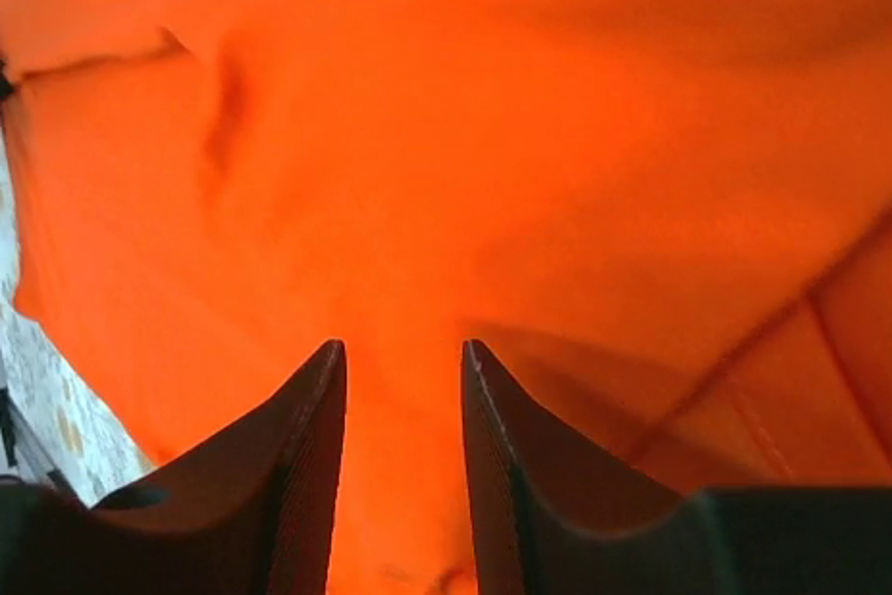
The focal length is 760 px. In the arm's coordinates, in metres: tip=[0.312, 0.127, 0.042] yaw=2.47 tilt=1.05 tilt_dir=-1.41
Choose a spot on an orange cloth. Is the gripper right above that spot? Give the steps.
Orange cloth: pixel (625, 87)
Going straight down, the gripper lands at: (495, 329)
Gap right in the image: about 0.032 m
Gap up in the image: about 0.052 m
Image right, in the arm's axes = (cos(yaw), sin(yaw)) = (cos(2.47), sin(2.47)) = (-0.783, 0.622)
Image up, in the arm's axes = (-sin(yaw), cos(yaw)) = (-0.622, -0.783)
Move = gap right * image right + gap up * image up = 0.032 * (-0.783, 0.622) + 0.052 * (-0.622, -0.783) = (-0.057, -0.021) m
Target = tip + move = (0.312, 0.127) + (-0.057, -0.021) = (0.255, 0.106) m
Length of the move = sqrt((-0.057)^2 + (-0.021)^2) = 0.061 m
Lined up (within 0.02 m)? 0.061 >= 0.02, so no
